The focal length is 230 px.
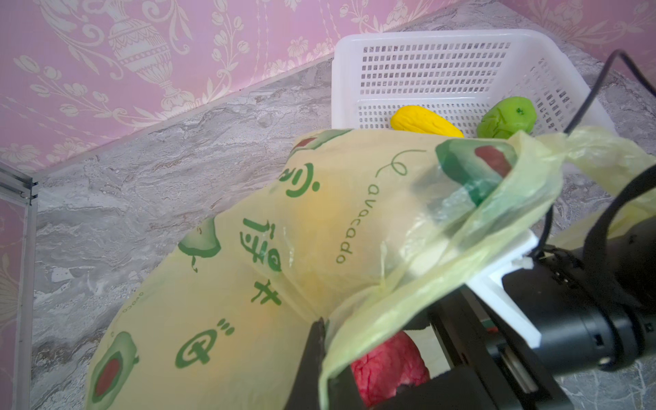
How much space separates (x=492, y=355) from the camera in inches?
4.29

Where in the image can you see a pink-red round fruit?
[387,366]

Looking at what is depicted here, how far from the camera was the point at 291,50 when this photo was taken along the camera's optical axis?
512mm

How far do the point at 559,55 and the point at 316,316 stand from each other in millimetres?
502

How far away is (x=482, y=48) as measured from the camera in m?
0.398

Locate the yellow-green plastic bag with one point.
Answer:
[248, 284]

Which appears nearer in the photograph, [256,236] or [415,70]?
[256,236]

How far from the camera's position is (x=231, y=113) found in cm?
46.9

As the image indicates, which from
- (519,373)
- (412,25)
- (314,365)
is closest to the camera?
(314,365)

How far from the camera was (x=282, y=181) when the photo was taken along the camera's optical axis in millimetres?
139

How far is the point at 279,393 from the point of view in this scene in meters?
0.099

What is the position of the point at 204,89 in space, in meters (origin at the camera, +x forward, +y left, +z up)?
(0.485, 0.254, 0.219)

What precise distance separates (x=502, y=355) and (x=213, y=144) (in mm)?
474

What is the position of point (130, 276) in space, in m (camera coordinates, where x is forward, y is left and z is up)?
(0.337, 0.285, -0.103)

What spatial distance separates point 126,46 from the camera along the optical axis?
0.377 metres

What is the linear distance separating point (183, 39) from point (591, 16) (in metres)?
0.884

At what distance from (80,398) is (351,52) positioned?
0.598m

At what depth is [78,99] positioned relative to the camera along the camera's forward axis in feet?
1.307

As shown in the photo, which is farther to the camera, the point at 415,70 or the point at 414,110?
the point at 415,70
